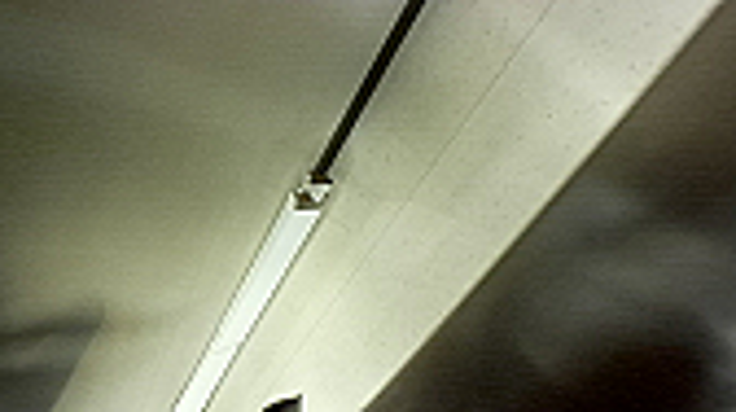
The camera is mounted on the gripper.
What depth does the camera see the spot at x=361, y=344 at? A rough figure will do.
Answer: Roughly 94 centimetres
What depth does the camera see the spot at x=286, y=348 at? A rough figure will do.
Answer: Roughly 109 centimetres
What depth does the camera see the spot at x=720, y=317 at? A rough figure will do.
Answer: Roughly 24 centimetres
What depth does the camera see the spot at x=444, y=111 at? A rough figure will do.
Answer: Roughly 73 centimetres
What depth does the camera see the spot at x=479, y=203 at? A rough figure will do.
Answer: Roughly 73 centimetres
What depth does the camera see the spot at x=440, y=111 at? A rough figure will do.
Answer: Roughly 74 centimetres
